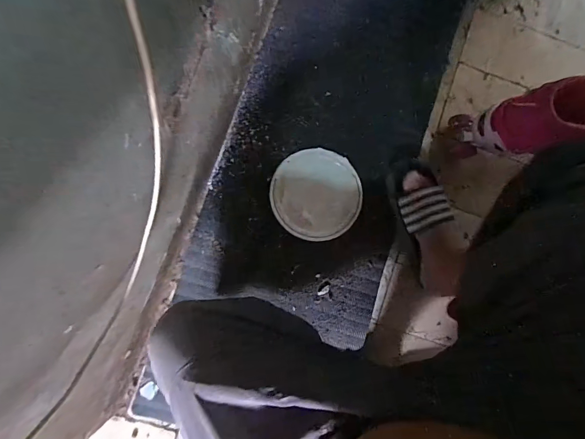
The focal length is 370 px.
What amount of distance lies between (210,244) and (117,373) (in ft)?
0.86

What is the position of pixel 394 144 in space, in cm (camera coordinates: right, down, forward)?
(21.4, -15.6, 75.6)

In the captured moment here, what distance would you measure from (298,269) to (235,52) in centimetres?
40.5

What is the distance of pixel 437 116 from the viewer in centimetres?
75.9

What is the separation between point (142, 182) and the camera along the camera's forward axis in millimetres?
457

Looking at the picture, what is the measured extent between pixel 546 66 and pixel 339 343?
0.76 metres

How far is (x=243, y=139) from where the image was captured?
74.9cm

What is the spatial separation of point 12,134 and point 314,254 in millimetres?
531

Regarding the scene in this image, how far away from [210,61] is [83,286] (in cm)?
34.4

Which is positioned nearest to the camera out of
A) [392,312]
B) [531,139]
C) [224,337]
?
[224,337]

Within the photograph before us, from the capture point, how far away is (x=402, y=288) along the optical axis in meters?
0.72

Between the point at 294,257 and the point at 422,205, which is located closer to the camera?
the point at 422,205

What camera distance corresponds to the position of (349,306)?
2.378 feet

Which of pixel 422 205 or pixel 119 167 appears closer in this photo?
pixel 119 167

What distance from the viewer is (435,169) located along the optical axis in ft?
2.49

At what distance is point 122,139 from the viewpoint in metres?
0.40

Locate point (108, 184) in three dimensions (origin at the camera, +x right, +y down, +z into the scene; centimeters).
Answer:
(-18.7, -3.5, 39.7)

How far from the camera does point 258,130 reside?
75.1 cm

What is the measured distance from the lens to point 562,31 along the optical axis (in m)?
0.79

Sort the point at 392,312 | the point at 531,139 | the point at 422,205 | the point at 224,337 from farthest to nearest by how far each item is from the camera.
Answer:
the point at 392,312 → the point at 422,205 → the point at 531,139 → the point at 224,337

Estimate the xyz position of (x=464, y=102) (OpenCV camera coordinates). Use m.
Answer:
(0.369, -0.251, 0.764)

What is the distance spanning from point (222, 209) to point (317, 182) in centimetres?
19.3

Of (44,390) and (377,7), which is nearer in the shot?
(44,390)
